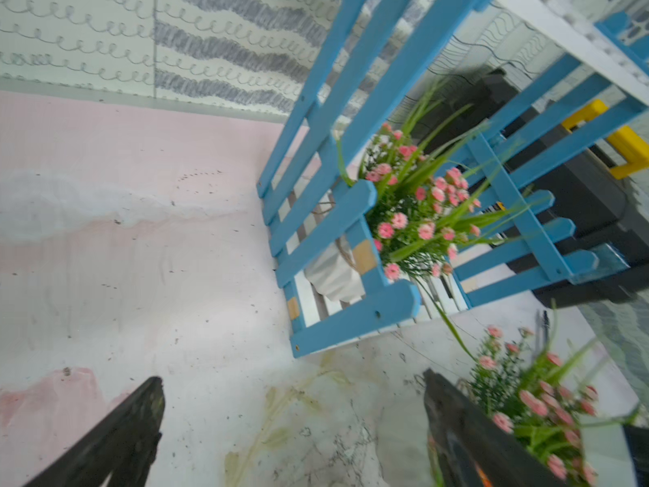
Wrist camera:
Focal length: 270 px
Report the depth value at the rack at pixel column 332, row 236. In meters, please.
about 0.227 meters
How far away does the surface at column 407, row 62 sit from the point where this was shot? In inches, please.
about 6.2 inches
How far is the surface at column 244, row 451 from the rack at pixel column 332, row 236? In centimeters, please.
about 18.5 centimeters
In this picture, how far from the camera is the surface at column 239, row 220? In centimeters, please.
about 32.0 centimeters
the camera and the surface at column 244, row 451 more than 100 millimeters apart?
yes
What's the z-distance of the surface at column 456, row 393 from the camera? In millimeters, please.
about 88 millimeters
